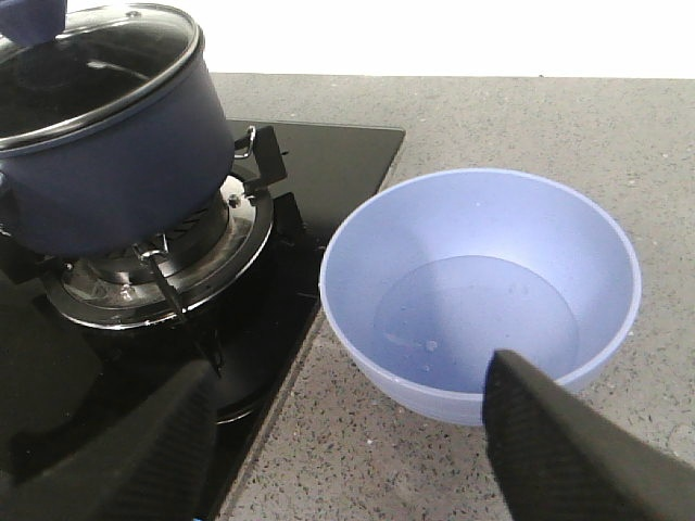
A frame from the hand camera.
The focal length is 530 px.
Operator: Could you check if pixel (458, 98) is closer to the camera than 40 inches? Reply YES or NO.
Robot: YES
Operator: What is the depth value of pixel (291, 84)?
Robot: 22.8 inches
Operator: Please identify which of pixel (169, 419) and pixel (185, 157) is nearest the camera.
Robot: pixel (169, 419)
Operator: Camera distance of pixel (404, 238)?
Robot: 12.6 inches
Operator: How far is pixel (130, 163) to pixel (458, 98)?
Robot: 12.7 inches
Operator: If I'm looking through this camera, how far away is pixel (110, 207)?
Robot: 11.7 inches
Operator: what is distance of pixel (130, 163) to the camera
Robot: 11.3 inches
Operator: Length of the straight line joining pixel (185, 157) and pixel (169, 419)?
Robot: 9.7 inches
